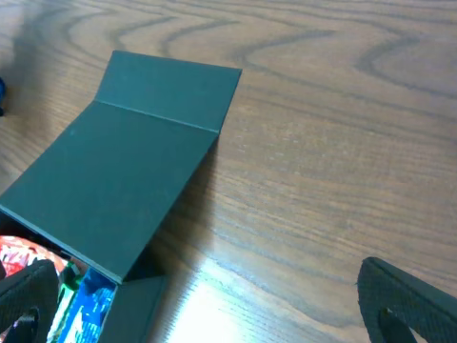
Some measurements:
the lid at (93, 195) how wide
10.0 in
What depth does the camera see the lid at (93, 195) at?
13.0 in
